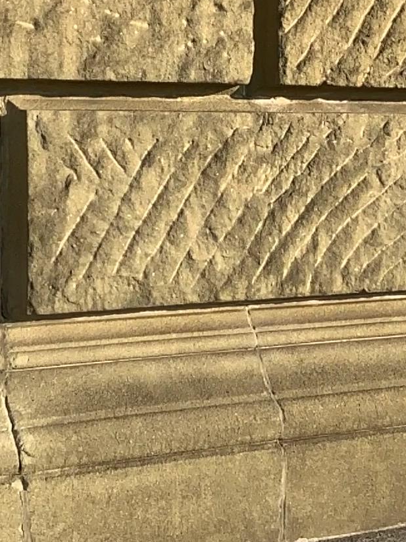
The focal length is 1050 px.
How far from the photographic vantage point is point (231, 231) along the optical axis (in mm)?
2417

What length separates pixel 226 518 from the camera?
93.5 inches

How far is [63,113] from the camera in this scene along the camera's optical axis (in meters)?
2.25

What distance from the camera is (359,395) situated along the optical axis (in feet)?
8.28

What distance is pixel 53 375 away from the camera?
231cm

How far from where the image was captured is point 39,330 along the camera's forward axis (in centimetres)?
231

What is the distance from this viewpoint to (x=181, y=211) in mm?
2367

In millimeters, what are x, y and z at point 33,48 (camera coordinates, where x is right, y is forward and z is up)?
(-358, 2183, 466)

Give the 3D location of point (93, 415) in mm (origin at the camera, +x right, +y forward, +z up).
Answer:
(-233, 2294, -302)

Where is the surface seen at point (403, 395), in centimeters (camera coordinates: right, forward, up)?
(48, 257, -29)

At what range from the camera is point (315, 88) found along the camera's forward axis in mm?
2504

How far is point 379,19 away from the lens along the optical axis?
2.50m
